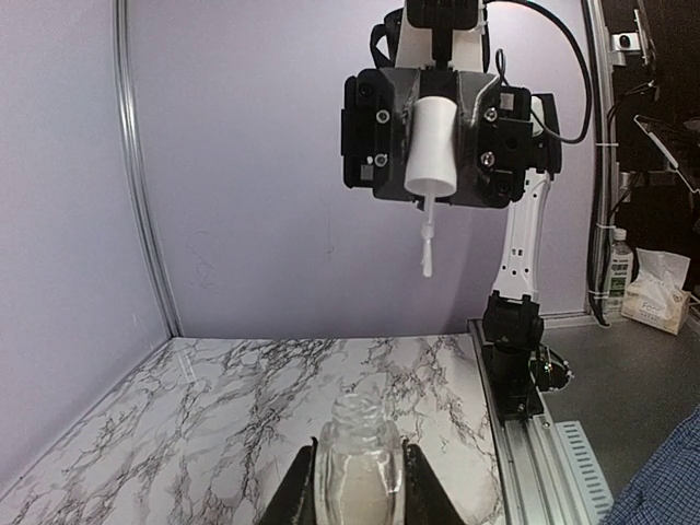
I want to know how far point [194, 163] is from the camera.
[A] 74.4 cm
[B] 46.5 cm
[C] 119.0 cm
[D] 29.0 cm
A
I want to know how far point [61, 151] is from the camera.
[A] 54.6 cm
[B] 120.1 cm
A
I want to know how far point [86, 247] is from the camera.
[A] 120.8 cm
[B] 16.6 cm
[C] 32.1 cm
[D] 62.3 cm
D
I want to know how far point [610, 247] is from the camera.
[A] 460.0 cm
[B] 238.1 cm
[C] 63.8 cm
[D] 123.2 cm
C
